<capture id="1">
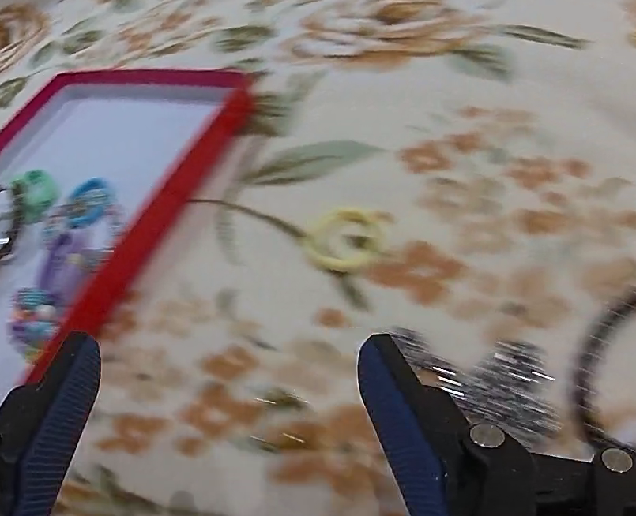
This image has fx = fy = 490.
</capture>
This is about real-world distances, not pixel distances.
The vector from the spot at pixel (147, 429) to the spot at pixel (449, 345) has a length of 13cm.
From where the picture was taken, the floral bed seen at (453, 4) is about 34cm away.
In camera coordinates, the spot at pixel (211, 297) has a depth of 23cm.
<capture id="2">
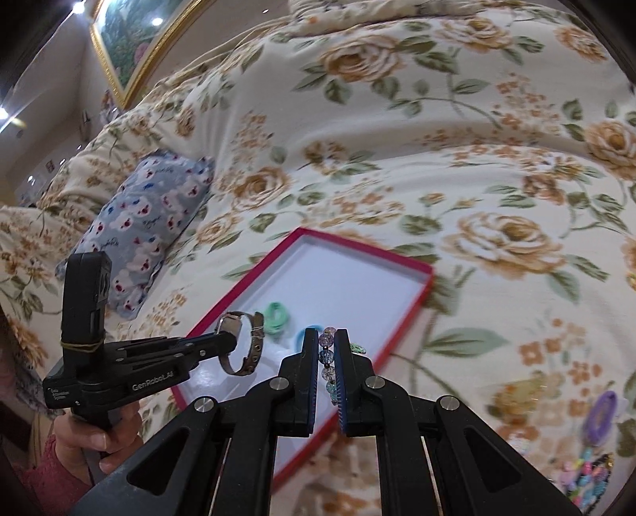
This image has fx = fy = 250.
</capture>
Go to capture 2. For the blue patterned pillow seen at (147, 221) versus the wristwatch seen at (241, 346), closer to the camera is the wristwatch.
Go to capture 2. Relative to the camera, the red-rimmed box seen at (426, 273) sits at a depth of 25cm.
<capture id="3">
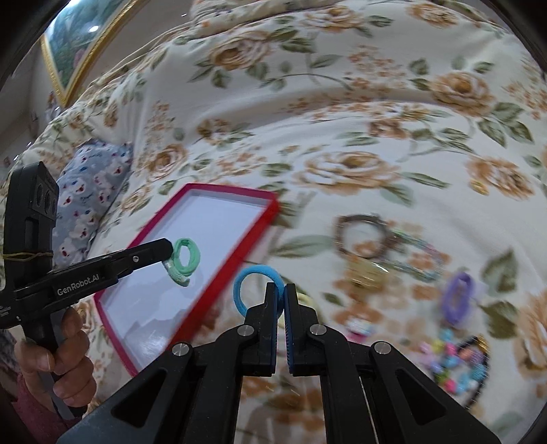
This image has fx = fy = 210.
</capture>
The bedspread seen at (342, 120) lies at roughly 39cm from the camera.
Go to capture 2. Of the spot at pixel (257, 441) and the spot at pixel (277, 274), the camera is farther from the spot at pixel (277, 274).
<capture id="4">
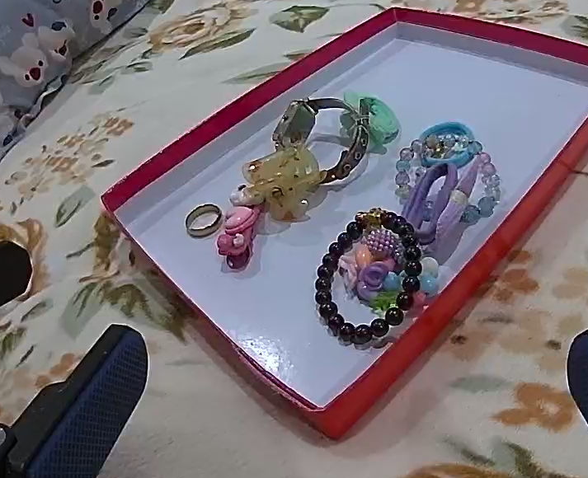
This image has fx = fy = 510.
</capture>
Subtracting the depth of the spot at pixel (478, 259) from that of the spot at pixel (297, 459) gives -3cm.
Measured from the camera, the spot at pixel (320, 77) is 38cm away.
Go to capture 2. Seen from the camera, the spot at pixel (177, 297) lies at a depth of 45cm.
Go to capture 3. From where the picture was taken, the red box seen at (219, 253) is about 27cm away.
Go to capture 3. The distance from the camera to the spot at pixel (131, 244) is 31cm.
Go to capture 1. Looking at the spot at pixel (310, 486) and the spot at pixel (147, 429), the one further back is the spot at pixel (147, 429).
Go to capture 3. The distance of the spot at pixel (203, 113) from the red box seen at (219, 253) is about 45cm.
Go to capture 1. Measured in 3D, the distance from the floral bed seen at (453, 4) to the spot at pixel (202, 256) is 28cm.
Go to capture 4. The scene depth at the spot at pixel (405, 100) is 34cm.
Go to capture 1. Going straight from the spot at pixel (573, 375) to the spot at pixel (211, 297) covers 17cm.
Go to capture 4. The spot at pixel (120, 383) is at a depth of 11cm.
